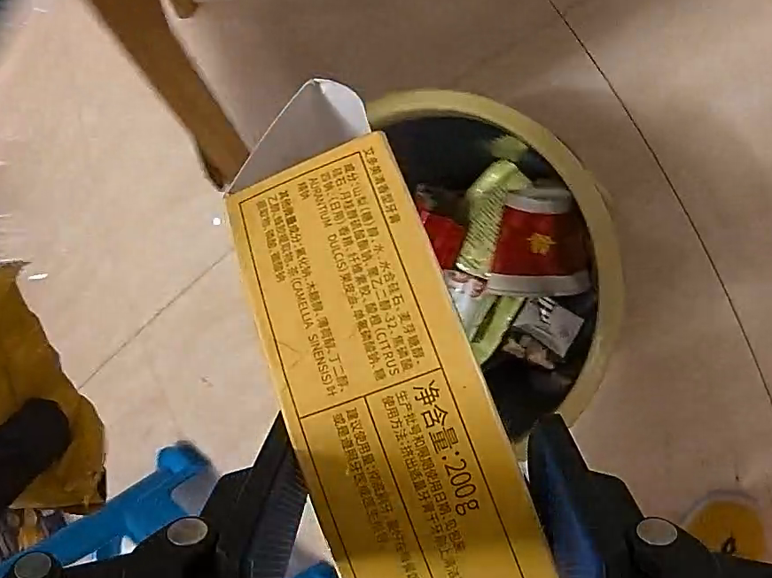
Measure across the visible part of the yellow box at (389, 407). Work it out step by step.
Real size ≈ 4.1 cm
Opposite edges: (293, 444), (480, 373)
Size in the image = √((480 − 293)² + (444 − 373)²) = 200 px
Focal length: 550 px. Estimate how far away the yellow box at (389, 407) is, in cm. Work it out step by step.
Distance = focal length × real size / size in the image = 550 × 4.1 / 200 = 11.3 cm
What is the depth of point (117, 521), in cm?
64.2
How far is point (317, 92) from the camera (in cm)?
17.1
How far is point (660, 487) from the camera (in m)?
0.481
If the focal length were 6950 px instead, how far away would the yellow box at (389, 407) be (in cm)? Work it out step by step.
Distance = focal length × real size / size in the image = 6950 × 4.1 / 200 = 142.5 cm
